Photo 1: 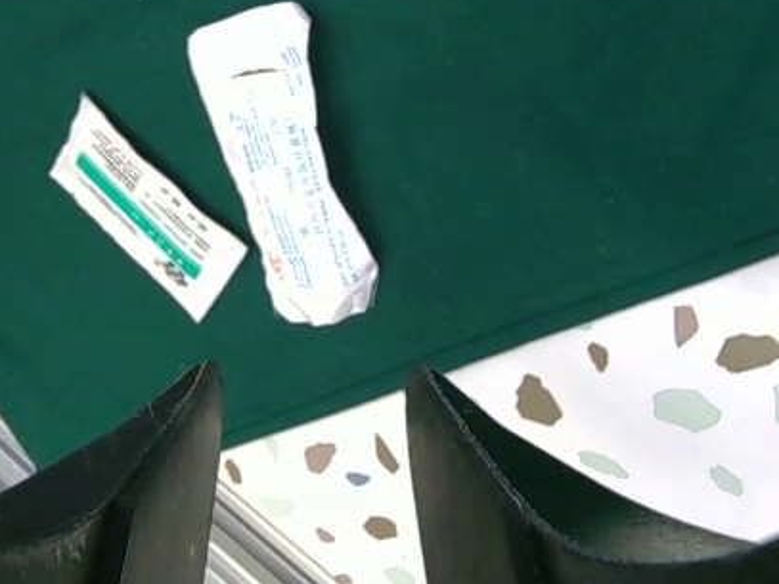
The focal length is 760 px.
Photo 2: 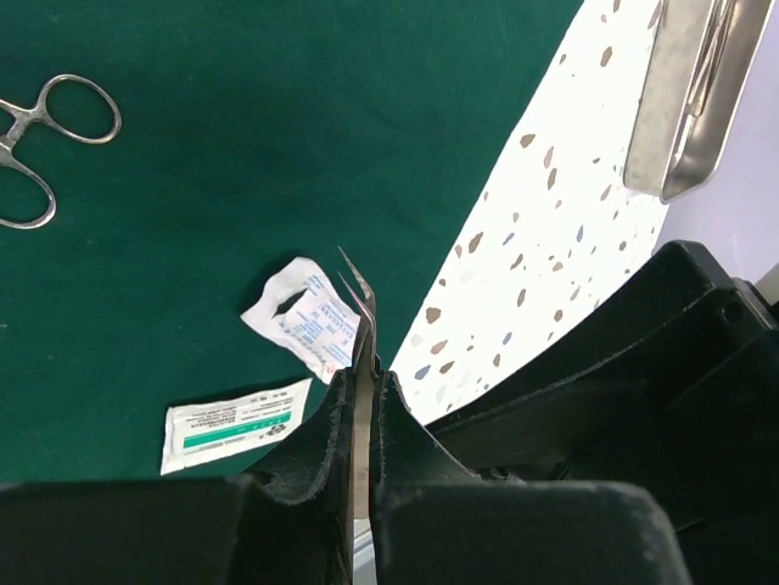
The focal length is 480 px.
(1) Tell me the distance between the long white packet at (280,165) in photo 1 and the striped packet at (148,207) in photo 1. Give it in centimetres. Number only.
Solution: 7.5
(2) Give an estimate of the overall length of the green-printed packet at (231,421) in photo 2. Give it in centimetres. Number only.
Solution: 9.1
